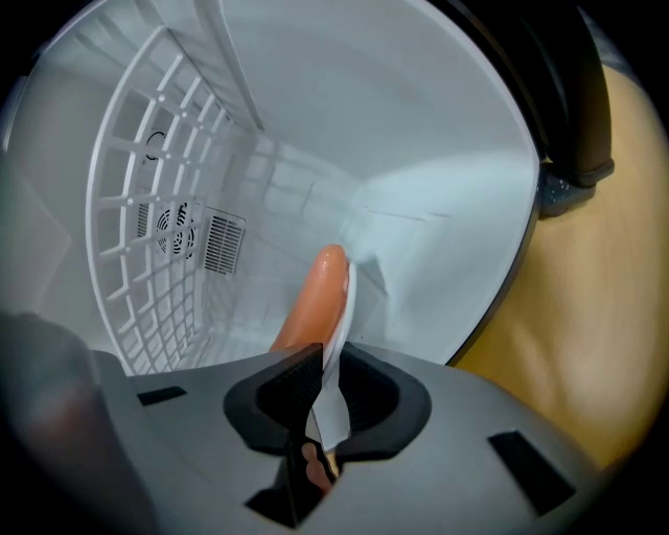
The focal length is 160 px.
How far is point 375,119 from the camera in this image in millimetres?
80

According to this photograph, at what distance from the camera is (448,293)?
0.076 m

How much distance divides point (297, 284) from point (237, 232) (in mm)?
123

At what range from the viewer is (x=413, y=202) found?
116mm

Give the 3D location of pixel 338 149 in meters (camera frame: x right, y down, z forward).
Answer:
(0.005, -0.125, 0.150)

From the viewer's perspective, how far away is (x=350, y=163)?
17.3 cm

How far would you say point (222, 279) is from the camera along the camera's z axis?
22.6 cm

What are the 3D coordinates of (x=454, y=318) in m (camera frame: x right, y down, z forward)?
(0.064, 0.029, 0.070)

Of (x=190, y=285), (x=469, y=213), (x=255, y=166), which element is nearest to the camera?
(x=469, y=213)

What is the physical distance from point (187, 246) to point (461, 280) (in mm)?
302

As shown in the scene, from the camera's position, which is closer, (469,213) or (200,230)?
(469,213)

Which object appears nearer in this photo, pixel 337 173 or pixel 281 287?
pixel 337 173

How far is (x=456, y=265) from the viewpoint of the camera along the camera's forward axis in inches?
2.97

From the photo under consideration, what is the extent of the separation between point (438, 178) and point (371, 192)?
0.099 m

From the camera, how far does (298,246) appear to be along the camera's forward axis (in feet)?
0.766

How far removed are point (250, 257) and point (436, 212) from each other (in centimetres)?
23.8

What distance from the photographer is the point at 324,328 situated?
0.360 feet

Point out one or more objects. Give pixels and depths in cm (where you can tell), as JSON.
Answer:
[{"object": "plate", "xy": [341, 332]}, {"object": "white wire rack", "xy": [145, 209]}, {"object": "sausage", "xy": [313, 304], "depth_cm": 11.1}]
